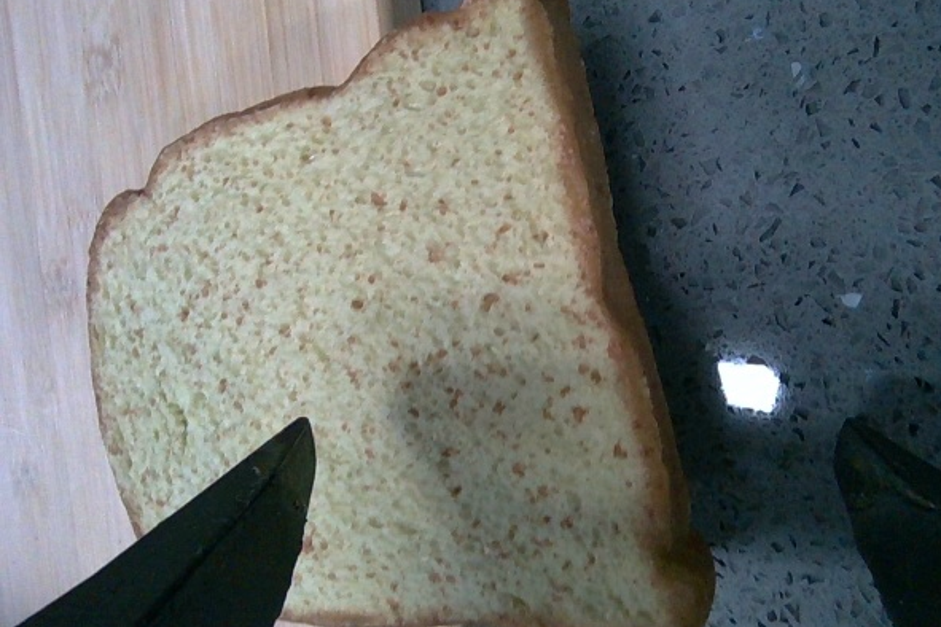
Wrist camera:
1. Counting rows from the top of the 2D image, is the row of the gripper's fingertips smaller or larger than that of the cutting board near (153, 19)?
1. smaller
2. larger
2.
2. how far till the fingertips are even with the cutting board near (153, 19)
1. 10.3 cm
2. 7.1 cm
1.
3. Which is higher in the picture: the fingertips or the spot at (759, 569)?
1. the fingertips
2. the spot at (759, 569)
1.
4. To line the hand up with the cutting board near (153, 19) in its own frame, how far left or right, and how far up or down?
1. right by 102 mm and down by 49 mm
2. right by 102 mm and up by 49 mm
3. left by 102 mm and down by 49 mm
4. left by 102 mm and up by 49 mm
4.
